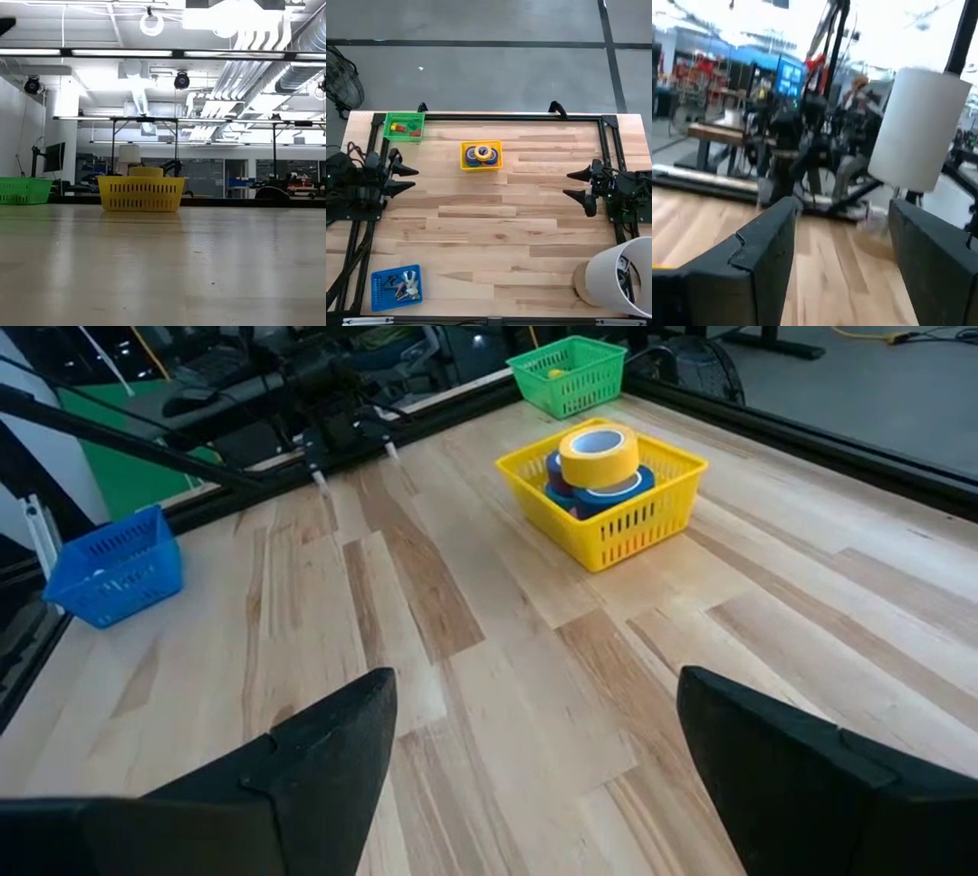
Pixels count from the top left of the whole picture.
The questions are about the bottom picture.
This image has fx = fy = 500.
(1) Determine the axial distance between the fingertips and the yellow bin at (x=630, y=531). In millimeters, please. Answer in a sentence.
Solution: The forward distance from the fingertips along the tool axis to the yellow bin at (x=630, y=531) is 262 millimeters.
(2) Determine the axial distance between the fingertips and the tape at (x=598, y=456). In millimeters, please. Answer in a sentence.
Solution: The forward distance from the fingertips along the tool axis to the tape at (x=598, y=456) is 280 millimeters.
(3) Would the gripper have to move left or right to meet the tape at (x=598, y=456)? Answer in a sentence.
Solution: To reach the tape at (x=598, y=456), the hand has to go right.
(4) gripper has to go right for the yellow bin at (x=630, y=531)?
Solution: Yes.
